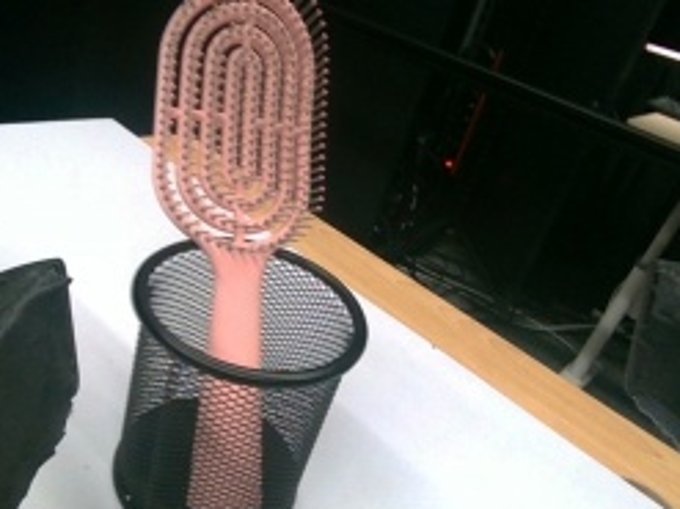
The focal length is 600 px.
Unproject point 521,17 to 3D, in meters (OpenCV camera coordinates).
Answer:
(0.521, -0.684, 1.745)

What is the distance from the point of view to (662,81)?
1447 millimetres

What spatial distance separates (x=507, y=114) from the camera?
1.893m

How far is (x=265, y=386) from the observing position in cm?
19.3

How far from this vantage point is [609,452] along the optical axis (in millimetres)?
408

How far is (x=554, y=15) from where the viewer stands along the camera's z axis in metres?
1.634

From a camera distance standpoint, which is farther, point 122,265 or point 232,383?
point 122,265

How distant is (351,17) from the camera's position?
123.2 cm

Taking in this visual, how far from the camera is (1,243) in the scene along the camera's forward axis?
1.212 feet

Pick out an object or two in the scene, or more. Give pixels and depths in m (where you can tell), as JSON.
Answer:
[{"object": "pink hairbrush", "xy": [249, 119], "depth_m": 0.261}, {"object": "black mesh cup", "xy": [249, 430]}]

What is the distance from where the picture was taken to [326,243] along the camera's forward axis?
54.1 centimetres

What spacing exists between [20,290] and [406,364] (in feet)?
1.096

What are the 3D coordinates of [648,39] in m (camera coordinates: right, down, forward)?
(0.685, -0.480, 1.366)

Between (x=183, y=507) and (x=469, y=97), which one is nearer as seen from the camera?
(x=183, y=507)

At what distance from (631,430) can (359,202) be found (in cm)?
138.3

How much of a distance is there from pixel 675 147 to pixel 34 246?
92.9cm

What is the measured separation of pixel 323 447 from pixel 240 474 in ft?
0.303

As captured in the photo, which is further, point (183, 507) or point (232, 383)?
point (183, 507)
